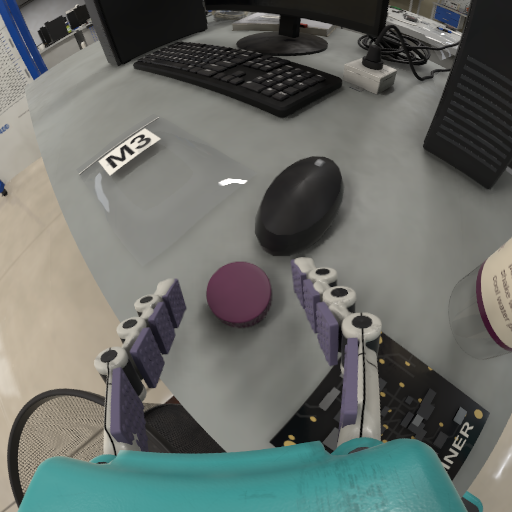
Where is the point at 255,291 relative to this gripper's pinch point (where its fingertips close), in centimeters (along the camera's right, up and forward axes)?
(1.1, 0.0, 2.2)

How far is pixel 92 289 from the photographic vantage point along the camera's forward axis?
1.04m

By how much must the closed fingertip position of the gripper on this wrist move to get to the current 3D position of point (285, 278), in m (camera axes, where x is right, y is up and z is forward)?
(0.033, 0.007, 0.042)

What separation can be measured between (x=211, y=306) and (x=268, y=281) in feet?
0.13

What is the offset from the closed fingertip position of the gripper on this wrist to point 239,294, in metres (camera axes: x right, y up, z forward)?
(0.001, -0.002, 0.022)

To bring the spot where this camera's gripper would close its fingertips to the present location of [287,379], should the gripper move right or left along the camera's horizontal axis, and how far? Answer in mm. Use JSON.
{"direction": "right", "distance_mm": 32}

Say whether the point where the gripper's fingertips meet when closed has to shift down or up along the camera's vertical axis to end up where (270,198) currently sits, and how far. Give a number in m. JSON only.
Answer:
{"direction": "up", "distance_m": 0.066}

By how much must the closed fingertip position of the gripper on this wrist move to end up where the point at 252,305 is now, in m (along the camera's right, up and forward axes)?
(0.009, -0.008, 0.018)

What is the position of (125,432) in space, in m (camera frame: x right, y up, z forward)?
(-0.038, -0.051, 0.057)

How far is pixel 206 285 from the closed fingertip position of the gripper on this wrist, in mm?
51

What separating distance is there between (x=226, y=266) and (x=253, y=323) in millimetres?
43

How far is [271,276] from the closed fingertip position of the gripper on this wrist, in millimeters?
50

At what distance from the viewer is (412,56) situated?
39.4 centimetres

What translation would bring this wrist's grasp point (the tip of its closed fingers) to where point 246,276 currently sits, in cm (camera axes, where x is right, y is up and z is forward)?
(0.5, 1.0, 2.8)

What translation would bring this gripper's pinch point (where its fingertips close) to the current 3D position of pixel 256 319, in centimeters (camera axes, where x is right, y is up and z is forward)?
(1.2, -1.8, 2.0)

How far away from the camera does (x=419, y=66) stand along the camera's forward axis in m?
0.38

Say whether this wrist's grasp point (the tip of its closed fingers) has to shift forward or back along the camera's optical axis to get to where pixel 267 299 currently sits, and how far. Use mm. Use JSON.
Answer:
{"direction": "forward", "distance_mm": 19}

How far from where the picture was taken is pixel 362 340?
0.08 m

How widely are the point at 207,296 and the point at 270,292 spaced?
0.04 metres

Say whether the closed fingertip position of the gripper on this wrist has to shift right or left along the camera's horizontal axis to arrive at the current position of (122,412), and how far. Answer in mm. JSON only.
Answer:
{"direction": "left", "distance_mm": 30}
